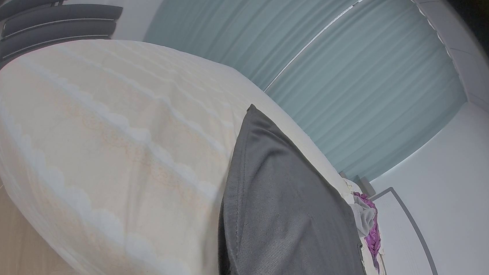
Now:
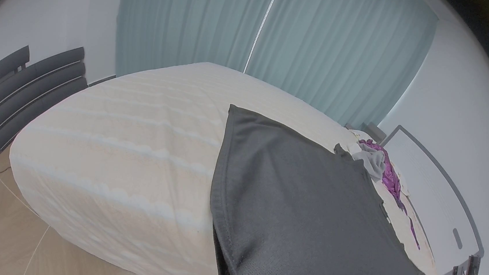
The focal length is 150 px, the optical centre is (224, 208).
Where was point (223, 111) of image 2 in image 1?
[237, 115]
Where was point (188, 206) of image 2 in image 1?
[151, 232]
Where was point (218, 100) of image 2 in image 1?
[235, 104]
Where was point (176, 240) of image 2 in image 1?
out of view
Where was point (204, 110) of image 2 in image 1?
[217, 105]
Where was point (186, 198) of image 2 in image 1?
[150, 218]
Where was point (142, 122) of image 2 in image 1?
[136, 89]
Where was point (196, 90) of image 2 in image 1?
[214, 84]
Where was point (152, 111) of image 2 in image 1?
[155, 82]
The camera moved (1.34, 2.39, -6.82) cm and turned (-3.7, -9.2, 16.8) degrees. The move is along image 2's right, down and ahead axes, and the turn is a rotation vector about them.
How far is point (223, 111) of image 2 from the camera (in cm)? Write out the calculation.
Same point in image 1: (237, 115)
Lens distortion: too large to triangulate
Depth by eye ≈ 33.1 cm
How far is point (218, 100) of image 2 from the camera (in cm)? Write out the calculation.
Same point in image 1: (235, 104)
Lens distortion: too large to triangulate
Depth by eye ≈ 37.3 cm
